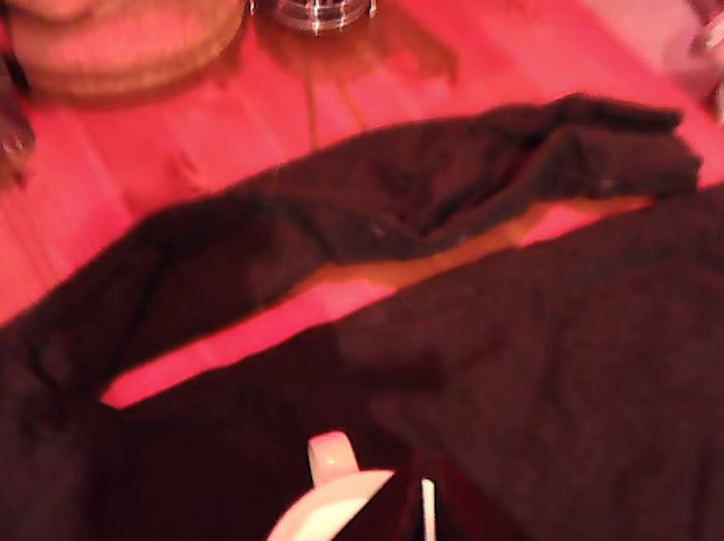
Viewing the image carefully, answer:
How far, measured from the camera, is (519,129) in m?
0.435

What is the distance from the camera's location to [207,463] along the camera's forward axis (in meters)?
0.327

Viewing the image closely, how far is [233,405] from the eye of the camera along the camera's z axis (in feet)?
1.124

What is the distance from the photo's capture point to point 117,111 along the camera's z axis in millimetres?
458

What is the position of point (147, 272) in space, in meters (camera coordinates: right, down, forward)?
(-0.104, 0.001, 0.365)

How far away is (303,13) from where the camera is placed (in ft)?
1.609

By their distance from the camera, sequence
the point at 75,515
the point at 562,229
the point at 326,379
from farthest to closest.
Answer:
the point at 562,229, the point at 326,379, the point at 75,515

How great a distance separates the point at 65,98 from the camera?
461 millimetres

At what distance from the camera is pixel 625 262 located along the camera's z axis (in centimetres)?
39.8

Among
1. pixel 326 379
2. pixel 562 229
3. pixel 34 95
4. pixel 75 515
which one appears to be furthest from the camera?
pixel 34 95

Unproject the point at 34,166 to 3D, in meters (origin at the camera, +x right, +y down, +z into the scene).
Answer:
(-0.184, -0.058, 0.430)

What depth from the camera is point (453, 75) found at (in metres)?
0.491

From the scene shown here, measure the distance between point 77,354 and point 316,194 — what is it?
13.8cm

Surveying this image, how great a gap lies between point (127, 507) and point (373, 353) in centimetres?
13.1

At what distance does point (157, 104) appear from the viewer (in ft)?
1.519

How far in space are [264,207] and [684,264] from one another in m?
0.230

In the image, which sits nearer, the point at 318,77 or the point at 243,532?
the point at 243,532

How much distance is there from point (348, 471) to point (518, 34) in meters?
0.368

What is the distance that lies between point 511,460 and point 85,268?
218mm

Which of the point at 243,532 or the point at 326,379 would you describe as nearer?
the point at 243,532

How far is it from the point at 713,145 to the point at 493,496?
0.908ft

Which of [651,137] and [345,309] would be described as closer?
[345,309]

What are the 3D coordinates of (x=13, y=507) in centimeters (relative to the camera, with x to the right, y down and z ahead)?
(-14.3, 9.8, 30.6)
